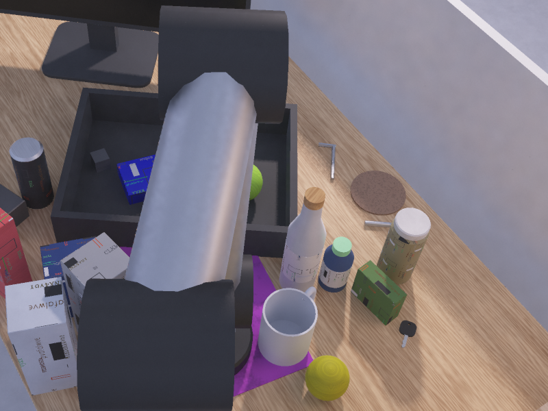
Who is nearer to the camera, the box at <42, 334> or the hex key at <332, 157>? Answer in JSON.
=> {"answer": "box"}
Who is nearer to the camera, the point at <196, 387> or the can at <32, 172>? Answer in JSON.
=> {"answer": "point at <196, 387>"}
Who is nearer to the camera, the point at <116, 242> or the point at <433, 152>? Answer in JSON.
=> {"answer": "point at <116, 242>"}
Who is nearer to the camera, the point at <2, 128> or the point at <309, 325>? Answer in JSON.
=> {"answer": "point at <309, 325>"}
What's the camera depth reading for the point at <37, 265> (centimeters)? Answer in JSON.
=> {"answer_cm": 124}
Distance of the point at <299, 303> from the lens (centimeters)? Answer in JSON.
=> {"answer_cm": 116}
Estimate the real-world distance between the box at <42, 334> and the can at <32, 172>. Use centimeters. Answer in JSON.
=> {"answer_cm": 35}
